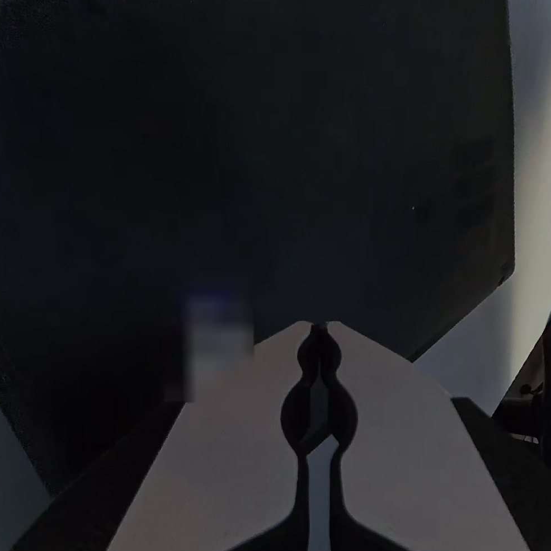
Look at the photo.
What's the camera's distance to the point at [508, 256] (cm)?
31.8 centimetres.

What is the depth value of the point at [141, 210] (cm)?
13.1 centimetres.

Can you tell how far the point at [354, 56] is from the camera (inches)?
7.4 inches.

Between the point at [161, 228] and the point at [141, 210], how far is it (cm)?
0.7 centimetres.

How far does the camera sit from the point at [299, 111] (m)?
0.169 metres.

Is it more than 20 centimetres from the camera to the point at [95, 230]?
Nope.

